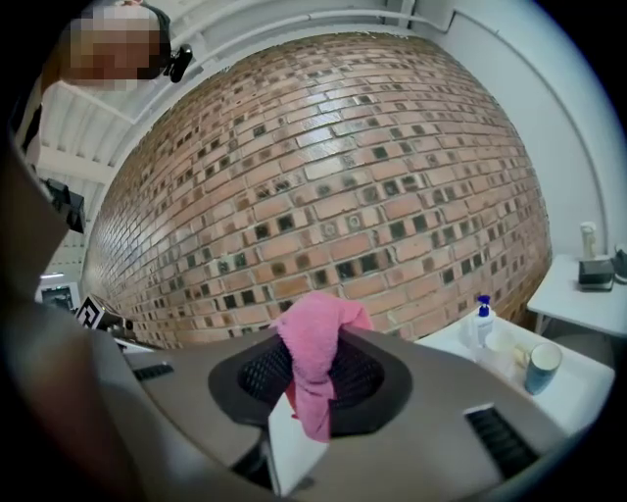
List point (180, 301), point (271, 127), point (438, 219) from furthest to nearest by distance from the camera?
point (180, 301), point (271, 127), point (438, 219)

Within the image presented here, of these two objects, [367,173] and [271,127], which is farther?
[271,127]

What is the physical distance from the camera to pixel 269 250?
42.9 cm

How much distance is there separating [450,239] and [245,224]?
647 mm

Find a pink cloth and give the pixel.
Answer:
[312, 363]

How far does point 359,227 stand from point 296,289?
25.2 cm

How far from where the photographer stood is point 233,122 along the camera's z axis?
451 millimetres

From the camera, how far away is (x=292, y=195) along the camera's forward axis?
419 millimetres

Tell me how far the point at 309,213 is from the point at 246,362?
392mm

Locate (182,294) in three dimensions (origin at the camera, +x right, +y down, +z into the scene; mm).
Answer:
(-545, 191, 485)

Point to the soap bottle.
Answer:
(479, 321)

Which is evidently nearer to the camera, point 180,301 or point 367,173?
point 367,173

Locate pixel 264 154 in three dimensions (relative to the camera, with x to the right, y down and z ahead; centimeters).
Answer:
(-16.3, -31.7, 43.1)

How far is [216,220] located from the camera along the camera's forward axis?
454mm

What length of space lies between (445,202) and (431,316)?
36.3 cm

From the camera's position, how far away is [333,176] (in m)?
0.404

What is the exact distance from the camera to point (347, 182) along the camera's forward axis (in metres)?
0.400

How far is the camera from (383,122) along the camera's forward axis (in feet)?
1.252

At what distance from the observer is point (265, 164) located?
431 mm
